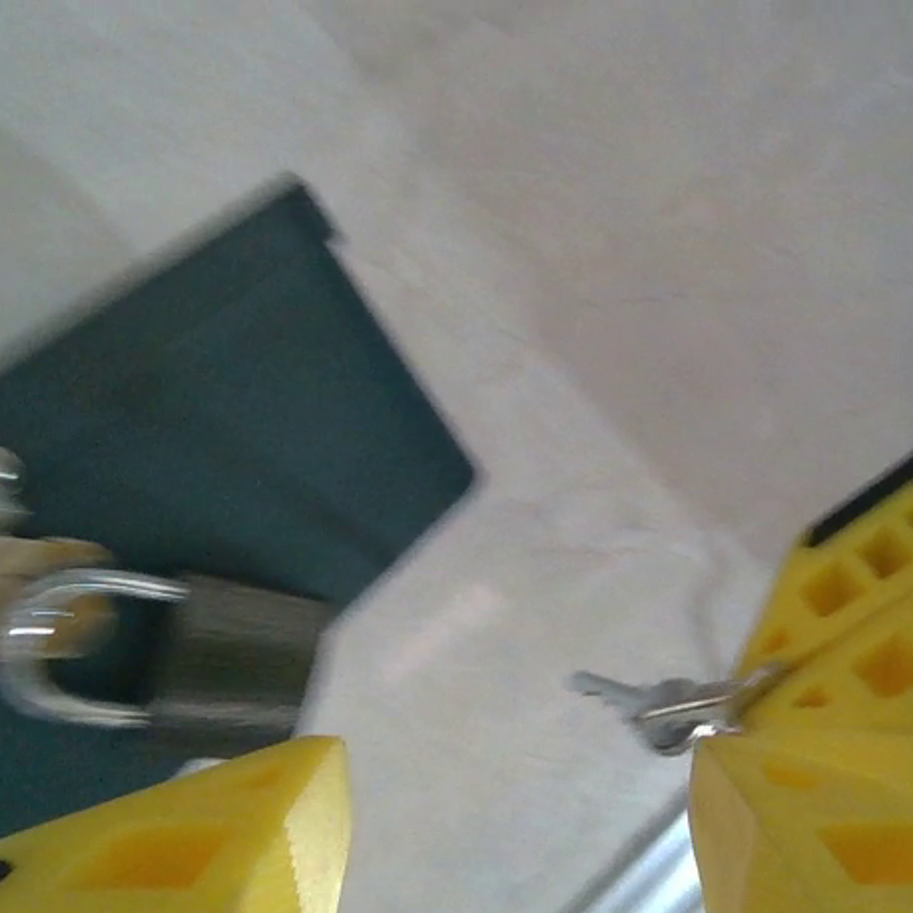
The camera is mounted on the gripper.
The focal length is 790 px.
Edge to edge, how wide is the padlock @ x=232, y=676? No need to be exact.
Answer: About 26 millimetres
How big is the padlock @ x=232, y=676 along its longest side? No need to be exact.
Answer: About 49 millimetres
Depth to the padlock @ x=232, y=676, please. No need to be exact.
Answer: About 135 millimetres
